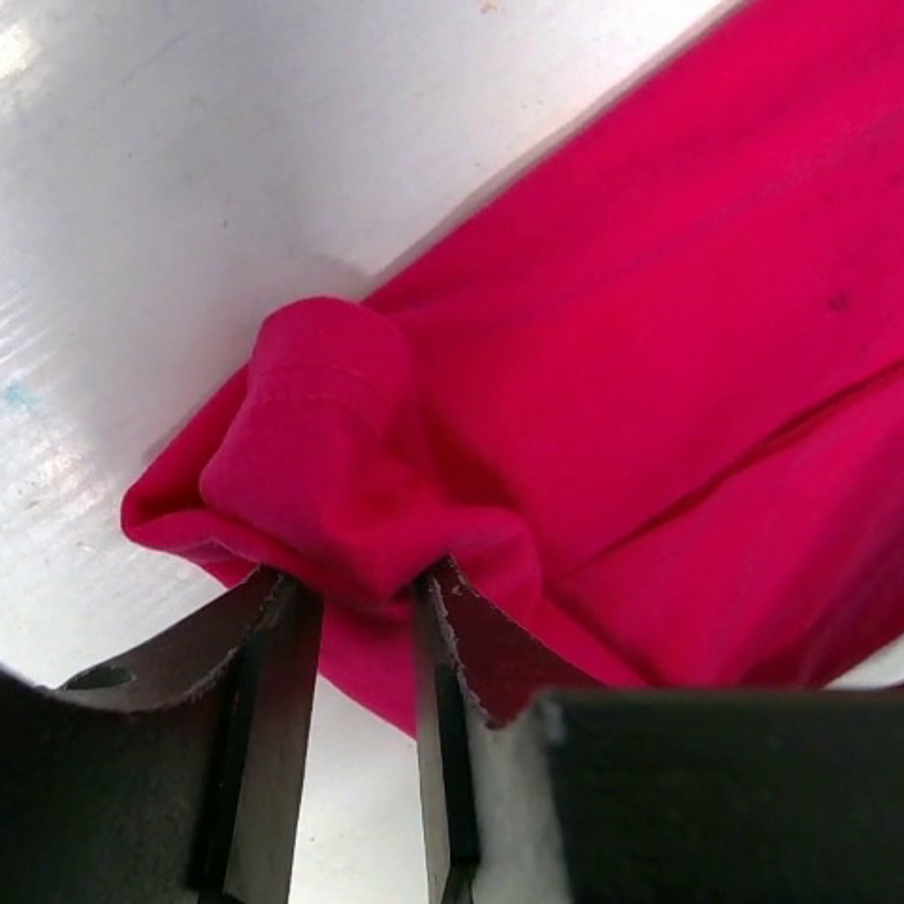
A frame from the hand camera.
> How much further along its pointing direction must the tool tip go to reach the level of the red cloth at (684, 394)? (in m)
0.039
> With a tolerance of 0.03 metres, is the gripper pointed at the red cloth? Answer yes or no.
No
